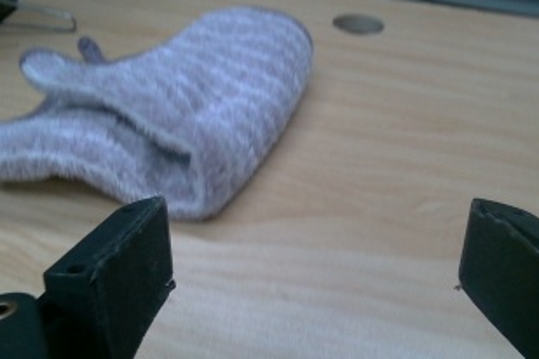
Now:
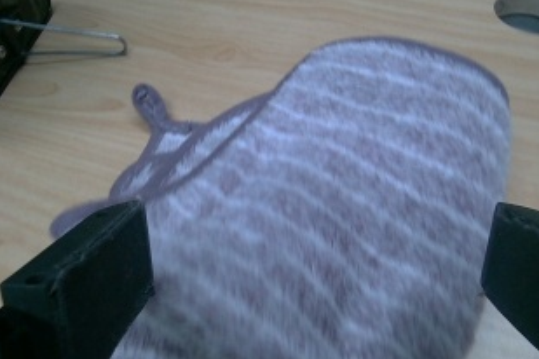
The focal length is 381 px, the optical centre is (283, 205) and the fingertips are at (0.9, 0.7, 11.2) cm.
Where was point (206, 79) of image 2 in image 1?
[134, 45]
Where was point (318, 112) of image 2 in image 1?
[199, 41]
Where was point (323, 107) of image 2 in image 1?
[202, 38]
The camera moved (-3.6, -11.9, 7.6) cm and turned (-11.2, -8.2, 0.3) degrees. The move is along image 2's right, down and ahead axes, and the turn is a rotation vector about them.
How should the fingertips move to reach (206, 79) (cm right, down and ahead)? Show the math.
Match in image 1: (134, 45)
Lens distortion: small
With the camera's turn undone = (134, 45) rotated by (11.2, 8.2, -0.3) degrees = (181, -41)
Disparity in y = -41 - 79 = -120 px
Pixels from centre = -41 - 205 = -246 px
Depth = (focal length · move down - pixels from centre · move ahead) / disparity = (381 · (-11.9) - (-246) · 7.6) / (-120) = (-4533.9 - (-1869.6)) / (-120) = -2664.3 / (-120) = 22.2 cm
Right of the camera = (x - centre x) · depth / focal length = (206 - 283) · 22.2 / 381 = -4.5 cm
Down from the camera = (y - centre y) · depth / focal length = (79 - 205) · 22.2 / 381 = -7.3 cm
From the fingertips = (right, down, depth) - fingertips = (-4.5, -7.3, 22.2) - (0.9, 0.7, 11.2) = (-5.4, -8.0, 11.0) cm
If I closed now, would that point be between the fingertips? no
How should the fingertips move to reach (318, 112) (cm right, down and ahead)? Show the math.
Match in image 1: (199, 41)
Lens distortion: small
With the camera's turn undone = (199, 41) rotated by (11.2, 8.2, -0.3) degrees = (248, -51)
Disparity in y = -51 - 112 = -163 px
Pixels from centre = -51 - 205 = -256 px
Depth = (focal length · move down - pixels from centre · move ahead) / disparity = (381 · (-11.9) - (-256) · 7.6) / (-163) = (-4533.9 - (-1945.6)) / (-163) = -2588.3 / (-163) = 15.9 cm
Right of the camera = (x - centre x) · depth / focal length = (318 - 283) · 15.9 / 381 = 1.5 cm
Down from the camera = (y - centre y) · depth / focal length = (112 - 205) · 15.9 / 381 = -3.9 cm
From the fingertips = (right, down, depth) - fingertips = (1.5, -3.9, 15.9) - (0.9, 0.7, 11.2) = (0.6, -4.6, 4.7) cm
If I closed now, would that point be between the fingertips? no
